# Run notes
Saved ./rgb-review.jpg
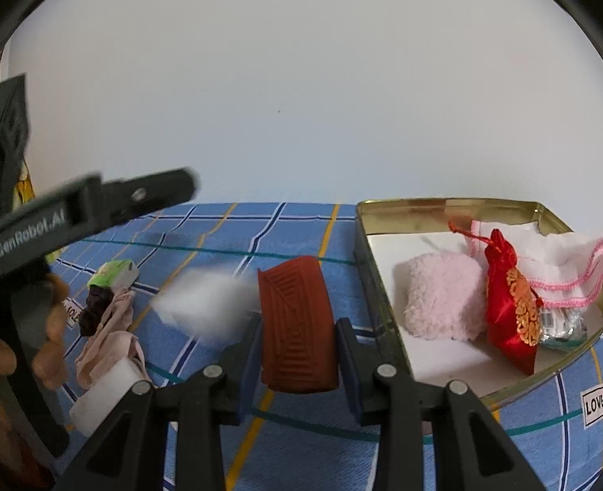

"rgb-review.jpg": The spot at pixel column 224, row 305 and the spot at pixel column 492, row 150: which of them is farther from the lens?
The spot at pixel column 492, row 150
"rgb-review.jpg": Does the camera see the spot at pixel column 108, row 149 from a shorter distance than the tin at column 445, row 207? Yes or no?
No
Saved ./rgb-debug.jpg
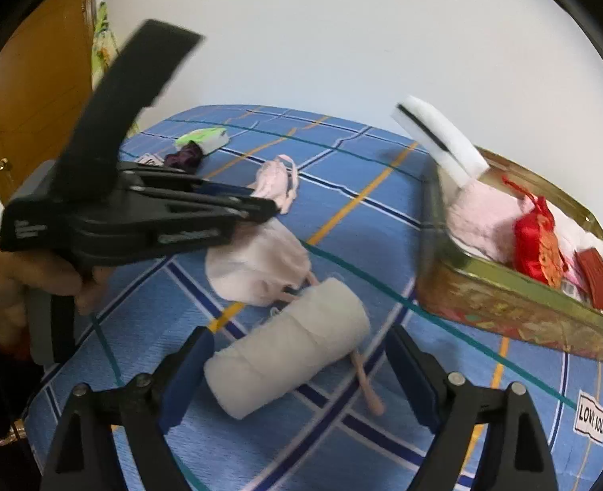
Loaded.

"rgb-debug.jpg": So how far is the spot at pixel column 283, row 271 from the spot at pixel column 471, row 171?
About 15.7 cm
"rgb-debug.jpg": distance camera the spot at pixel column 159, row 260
About 16.9 cm
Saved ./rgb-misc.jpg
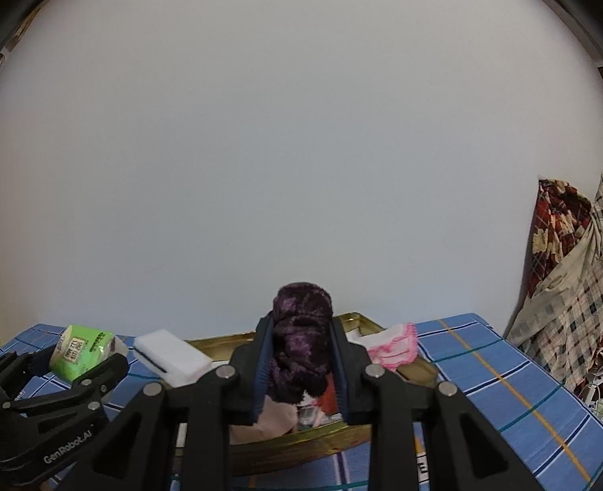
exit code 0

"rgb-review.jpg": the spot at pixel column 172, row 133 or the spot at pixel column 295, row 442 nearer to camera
The spot at pixel column 295, row 442
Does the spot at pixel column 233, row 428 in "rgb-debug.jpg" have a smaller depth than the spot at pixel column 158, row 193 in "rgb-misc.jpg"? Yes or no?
Yes
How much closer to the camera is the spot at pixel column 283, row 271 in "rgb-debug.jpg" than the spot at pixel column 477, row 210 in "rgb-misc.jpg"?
24.6 cm
